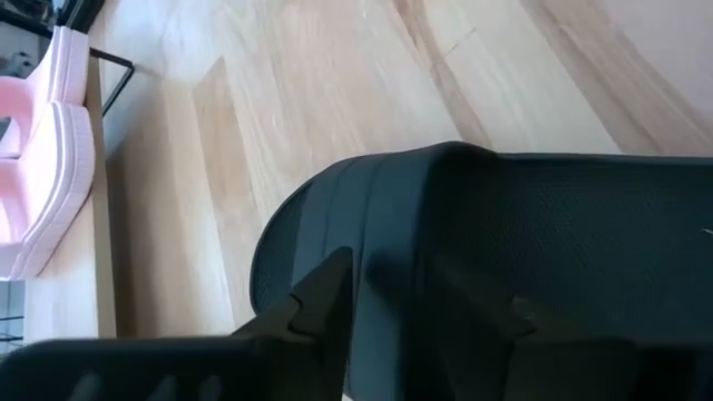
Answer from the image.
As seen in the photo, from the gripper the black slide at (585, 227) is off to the right.
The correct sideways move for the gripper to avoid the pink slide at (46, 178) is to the right.
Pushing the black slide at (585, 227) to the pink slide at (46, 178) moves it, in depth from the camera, farther
